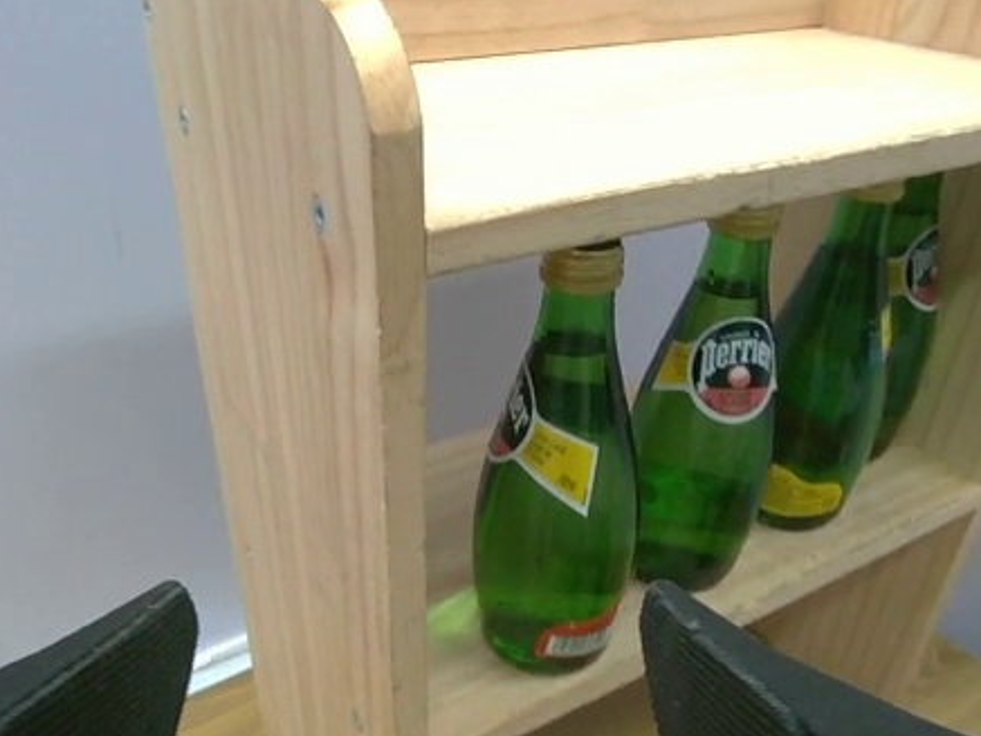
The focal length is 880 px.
What's the sideways correction so the jaws line up with the bottle @ (557, 506) in mm? Use signs: + is left. Answer: -47
Project the fingertip-to-bottle @ (557, 506) vector onto the approach axis: how long is it in mm? Answer: 126
